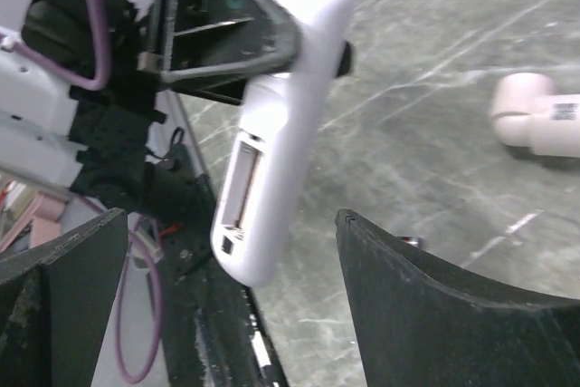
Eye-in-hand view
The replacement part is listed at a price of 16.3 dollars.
Query: How much reach is still needed along the approach axis to get level with the white pipe fitting at (547, 120) (centimetres)? Leave out the unit.
Result: 8.7
Query: How far do the fingertips need to slide left or right to match up with the white pipe fitting at (547, 120) (centimetres)? Leave out the unit. Count right as positive.
Result: 18.3
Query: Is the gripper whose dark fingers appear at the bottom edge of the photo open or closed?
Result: Open
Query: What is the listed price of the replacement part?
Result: 16.3 dollars
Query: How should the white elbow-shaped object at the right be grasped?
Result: Gently, around its straight section
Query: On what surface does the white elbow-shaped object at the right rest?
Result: A grey, marble-patterned surface
